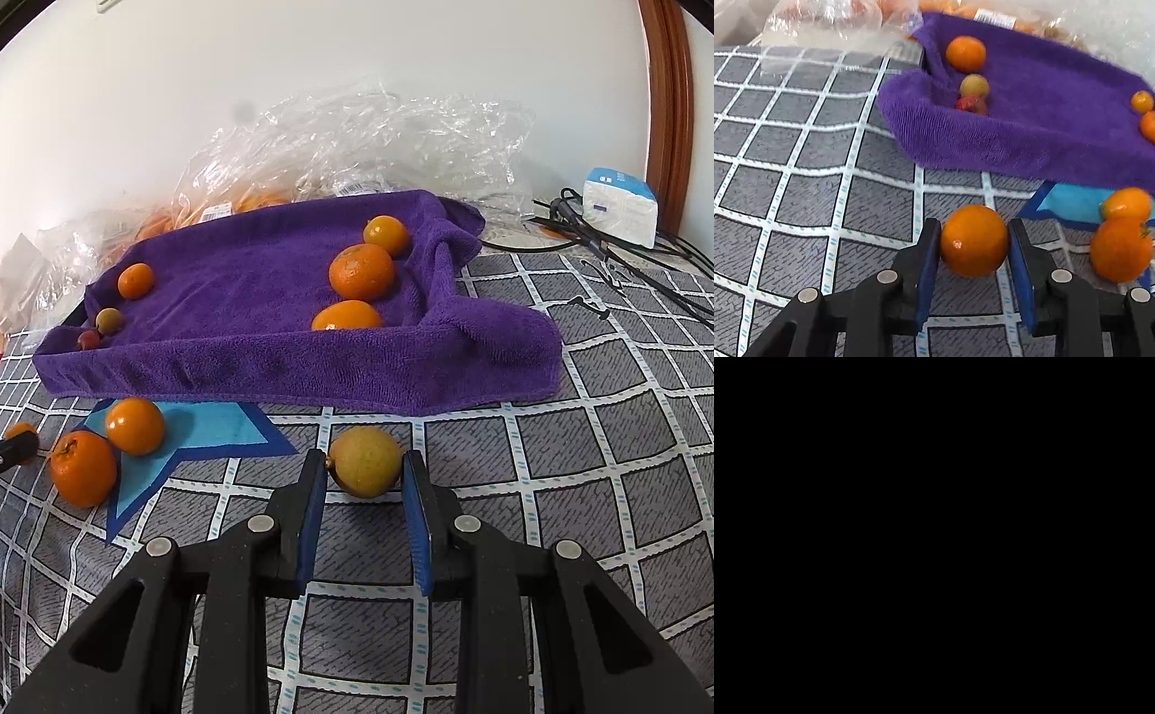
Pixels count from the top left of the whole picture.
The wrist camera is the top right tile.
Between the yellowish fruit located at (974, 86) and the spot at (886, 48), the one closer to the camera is the yellowish fruit located at (974, 86).
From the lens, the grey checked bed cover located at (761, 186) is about 0.14 metres away.
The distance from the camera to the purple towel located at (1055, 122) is 0.22 metres.
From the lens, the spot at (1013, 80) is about 0.25 metres away.
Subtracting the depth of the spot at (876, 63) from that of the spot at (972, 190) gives -0.07 metres.
